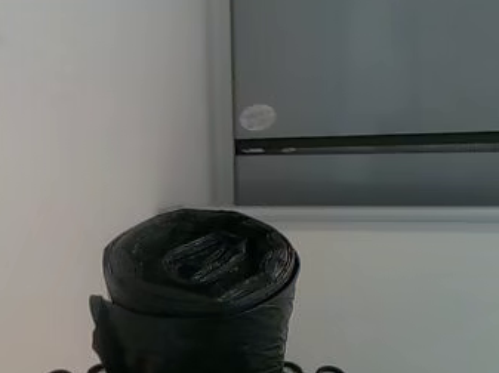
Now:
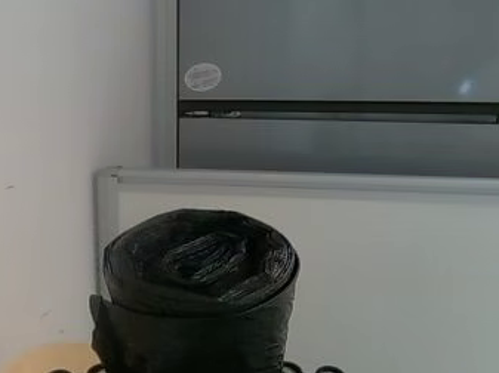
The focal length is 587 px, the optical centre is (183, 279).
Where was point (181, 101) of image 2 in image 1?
[238, 140]
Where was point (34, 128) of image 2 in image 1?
[105, 177]
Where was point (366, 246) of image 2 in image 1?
[418, 275]
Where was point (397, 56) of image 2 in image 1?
[446, 90]
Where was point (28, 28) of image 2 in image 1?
[99, 91]
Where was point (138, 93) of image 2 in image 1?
[197, 136]
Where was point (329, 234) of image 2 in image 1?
[381, 265]
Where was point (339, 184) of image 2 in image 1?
[389, 217]
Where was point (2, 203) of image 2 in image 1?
[78, 246]
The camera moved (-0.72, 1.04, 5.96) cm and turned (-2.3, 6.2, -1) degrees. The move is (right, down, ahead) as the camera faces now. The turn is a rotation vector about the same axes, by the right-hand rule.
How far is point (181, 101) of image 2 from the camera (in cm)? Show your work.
Match in image 1: (238, 140)
Lens distortion: small
With the camera's turn undone = (238, 140) rotated by (2.3, -6.2, 1) degrees = (177, 116)
Parallax in y = 116 − 101 = 15 px
Pixels from centre = 116 − 279 = -163 px
Depth = (focal length × move down − pixels from centre × move ahead) ÷ parallax = (587 × 1.04 − (-163) × 5.96) ÷ 15 = (610.48 − (-971.48)) ÷ 15 = 1581.96 ÷ 15 = 105.5 cm
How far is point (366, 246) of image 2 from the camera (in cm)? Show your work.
Match in image 1: (418, 275)
Lens distortion: small
With the camera's turn undone = (418, 275) rotated by (2.3, -6.2, 1) degrees = (348, 255)
Parallax in x = 348 − 366 = -18 px
Pixels from centre = 348 − 183 = 165 px
Depth = (focal length × move right − pixels from centre × move ahead) ÷ parallax = (587 × (-0.72) − 165 × 5.96) ÷ (-18) = (-422.64 − 983.4) ÷ (-18) = -1406.04 ÷ (-18) = 78.1 cm
